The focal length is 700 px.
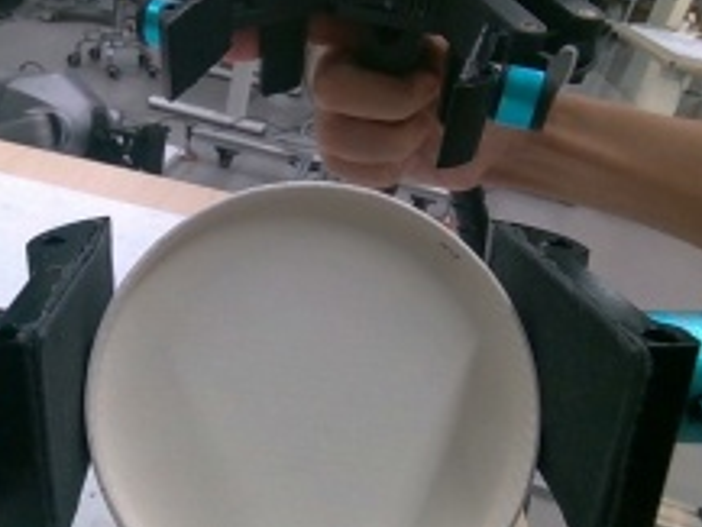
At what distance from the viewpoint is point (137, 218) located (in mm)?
547

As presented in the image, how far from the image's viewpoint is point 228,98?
3.063 meters

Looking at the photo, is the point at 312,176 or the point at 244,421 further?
the point at 312,176

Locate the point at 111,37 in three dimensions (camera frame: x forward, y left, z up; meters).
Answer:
(3.314, 1.179, 1.121)

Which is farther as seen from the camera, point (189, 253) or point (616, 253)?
point (616, 253)

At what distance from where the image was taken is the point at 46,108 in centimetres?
181.5

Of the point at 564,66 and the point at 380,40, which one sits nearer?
the point at 564,66

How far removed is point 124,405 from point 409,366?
0.108 feet

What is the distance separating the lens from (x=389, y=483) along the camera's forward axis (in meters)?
0.081

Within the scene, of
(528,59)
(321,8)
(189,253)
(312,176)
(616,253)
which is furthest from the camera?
(616,253)

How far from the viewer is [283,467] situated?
7.9 cm

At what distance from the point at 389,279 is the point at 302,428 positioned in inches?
0.76

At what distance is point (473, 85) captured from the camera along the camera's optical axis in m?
0.176

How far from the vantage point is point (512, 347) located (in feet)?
0.259

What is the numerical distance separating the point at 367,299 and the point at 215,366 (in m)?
0.019

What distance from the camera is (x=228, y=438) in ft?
0.256

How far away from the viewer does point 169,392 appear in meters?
0.078

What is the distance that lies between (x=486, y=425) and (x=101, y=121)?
6.751 ft

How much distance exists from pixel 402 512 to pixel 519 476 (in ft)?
0.044

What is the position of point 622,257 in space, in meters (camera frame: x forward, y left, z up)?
(2.498, -0.883, 0.021)

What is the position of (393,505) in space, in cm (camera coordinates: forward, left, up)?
(8.1, -0.4, -2.7)

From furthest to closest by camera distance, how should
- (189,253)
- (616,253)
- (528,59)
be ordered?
(616,253) → (528,59) → (189,253)

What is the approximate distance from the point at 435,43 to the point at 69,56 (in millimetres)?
3295
